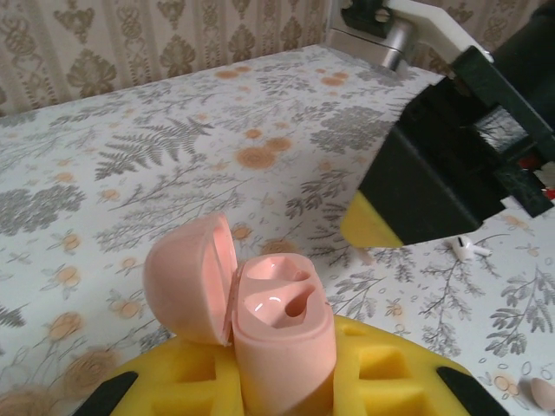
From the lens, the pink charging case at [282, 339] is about 5.8 cm away.
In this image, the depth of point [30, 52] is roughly 41.4 cm.
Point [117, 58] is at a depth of 49.0 cm.
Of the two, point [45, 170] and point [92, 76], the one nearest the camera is point [45, 170].
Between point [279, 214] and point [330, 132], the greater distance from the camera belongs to point [330, 132].
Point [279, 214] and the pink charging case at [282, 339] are 25.3 cm apart.
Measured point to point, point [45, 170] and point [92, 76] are 20.6 cm apart.
